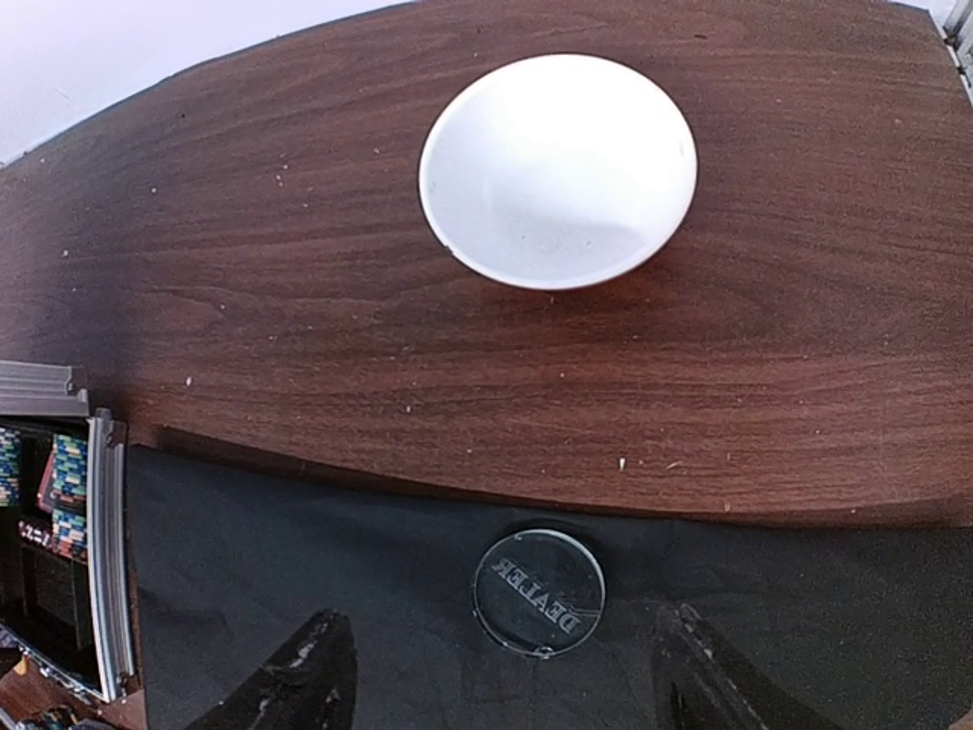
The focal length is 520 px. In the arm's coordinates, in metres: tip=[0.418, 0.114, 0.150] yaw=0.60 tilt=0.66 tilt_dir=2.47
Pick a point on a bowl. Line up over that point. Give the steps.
Bowl: pixel (558, 160)
Where the gripper would land: (568, 549)
Gap right in the picture ≈ 0.006 m
Gap up in the picture ≈ 0.180 m
Picture right, in the arm's axes = (cos(yaw), sin(yaw)) = (cos(0.60), sin(0.60)) = (0.825, 0.565)
Picture up, in the arm's axes = (-sin(yaw), cos(yaw)) = (-0.565, 0.825)
Move = gap right × picture right + gap up × picture up = 0.006 × (0.825, 0.565) + 0.180 × (-0.565, 0.825) = (-0.097, 0.152) m
Goal = tip + move = (0.418, 0.114) + (-0.097, 0.152) = (0.321, 0.266) m
Length of the move = √((-0.097)² + 0.152²) = 0.180 m
Lined up before moving (within 0.02 m)? 0.180 ≥ 0.02, so no
